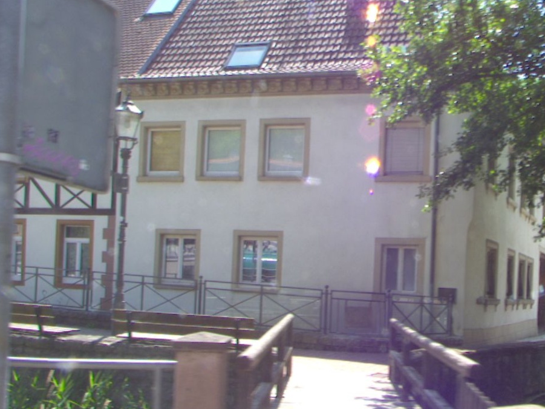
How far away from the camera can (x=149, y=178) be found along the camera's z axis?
17256 millimetres

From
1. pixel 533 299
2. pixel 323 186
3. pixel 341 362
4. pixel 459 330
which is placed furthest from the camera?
pixel 533 299

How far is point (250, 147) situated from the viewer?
16354 mm

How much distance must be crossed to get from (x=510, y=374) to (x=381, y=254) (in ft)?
15.4

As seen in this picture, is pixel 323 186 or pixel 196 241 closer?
pixel 323 186

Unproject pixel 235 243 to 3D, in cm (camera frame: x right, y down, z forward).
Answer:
(-94, 101, 1615)

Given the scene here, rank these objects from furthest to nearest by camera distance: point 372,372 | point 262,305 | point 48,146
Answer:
point 262,305
point 372,372
point 48,146

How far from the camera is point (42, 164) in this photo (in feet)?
12.9

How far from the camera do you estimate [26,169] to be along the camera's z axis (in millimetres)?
3763

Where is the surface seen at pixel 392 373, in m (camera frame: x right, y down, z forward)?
(1.78, 2.40, 8.50)

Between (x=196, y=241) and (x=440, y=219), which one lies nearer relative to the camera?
(x=440, y=219)

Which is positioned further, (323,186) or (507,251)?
(507,251)

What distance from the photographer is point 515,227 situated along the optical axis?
18.1 meters

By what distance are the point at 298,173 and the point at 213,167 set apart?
2.50 m

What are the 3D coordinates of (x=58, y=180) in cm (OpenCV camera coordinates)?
(-132, -13, 402)

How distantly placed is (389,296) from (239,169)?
17.6 feet

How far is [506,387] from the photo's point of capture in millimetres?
10628

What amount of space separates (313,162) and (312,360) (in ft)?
20.9

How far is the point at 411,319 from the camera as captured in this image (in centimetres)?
1411

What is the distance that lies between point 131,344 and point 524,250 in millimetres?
15009

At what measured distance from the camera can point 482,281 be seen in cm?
1444

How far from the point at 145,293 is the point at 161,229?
5.76ft

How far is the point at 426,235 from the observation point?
46.8 feet
